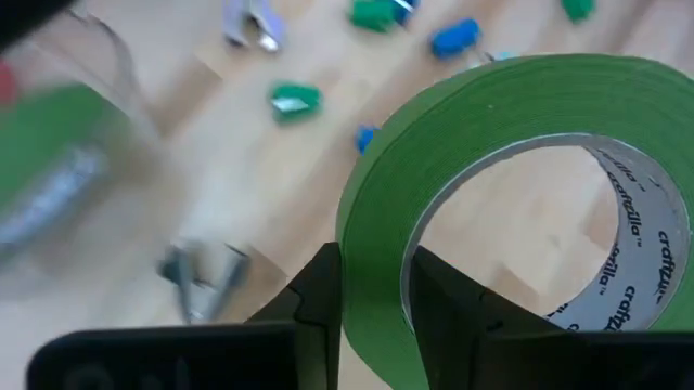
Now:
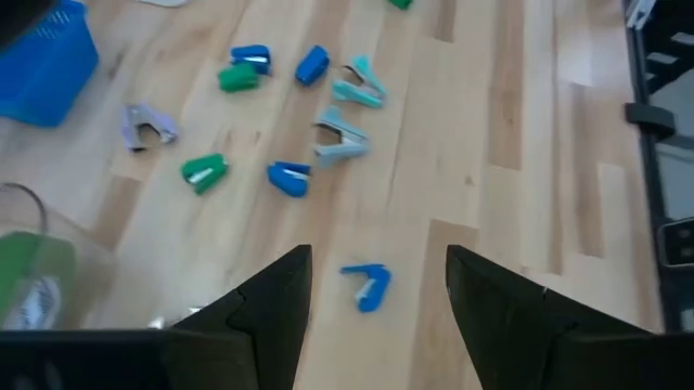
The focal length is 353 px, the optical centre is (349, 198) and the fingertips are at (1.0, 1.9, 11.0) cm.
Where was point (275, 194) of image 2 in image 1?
[357, 159]
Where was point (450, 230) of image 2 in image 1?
[512, 282]
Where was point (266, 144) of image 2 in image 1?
[368, 102]
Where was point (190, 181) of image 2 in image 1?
[273, 103]
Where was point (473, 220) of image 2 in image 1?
[540, 283]
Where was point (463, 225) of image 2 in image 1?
[525, 283]
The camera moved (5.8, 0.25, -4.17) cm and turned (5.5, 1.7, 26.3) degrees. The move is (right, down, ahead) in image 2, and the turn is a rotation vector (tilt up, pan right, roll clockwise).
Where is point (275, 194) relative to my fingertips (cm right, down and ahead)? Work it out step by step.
Match in image 1: (357, 159)
Lens distortion: small
Without the rotation = (357, 159) rotated by (-5.5, -1.7, -26.3) degrees = (336, 195)
Parallax in x = 336 - 275 = 61 px
Pixels from centre = 336 - 349 = -13 px
Depth = (focal length * move right - pixels from centre * move ahead) / parallax = (353 * 5.8 - (-13) * (-4.17)) / 61 = (2047.4 - 54.21) / 61 = 1993.19 / 61 = 32.7 cm
Right of the camera = (x - centre x) * depth / focal length = (275 - 349) * 32.7 / 353 = -6.9 cm
Down from the camera = (y - centre y) * depth / focal length = (194 - 198) * 32.7 / 353 = -0.4 cm
Offset = (right, down, depth) - fingertips = (-6.9, -0.4, 32.7) - (1.0, 1.9, 11.0) = (-7.9, -2.3, 21.7) cm
Between the fingers? no
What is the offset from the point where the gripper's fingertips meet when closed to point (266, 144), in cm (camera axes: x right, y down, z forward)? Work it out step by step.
Match in image 1: (368, 102)
Lens distortion: small
Without the rotation = (368, 102) rotated by (-5.5, -1.7, -26.3) degrees = (322, 140)
Parallax in x = 322 - 266 = 56 px
Pixels from centre = 322 - 349 = -27 px
Depth = (focal length * move right - pixels from centre * move ahead) / parallax = (353 * 5.8 - (-27) * (-4.17)) / 56 = (2047.4 - 112.59) / 56 = 1934.81 / 56 = 34.6 cm
Right of the camera = (x - centre x) * depth / focal length = (266 - 349) * 34.6 / 353 = -8.1 cm
Down from the camera = (y - centre y) * depth / focal length = (144 - 198) * 34.6 / 353 = -5.3 cm
Offset = (right, down, depth) - fingertips = (-8.1, -5.3, 34.6) - (1.0, 1.9, 11.0) = (-9.1, -7.2, 23.6) cm
Between the fingers? no
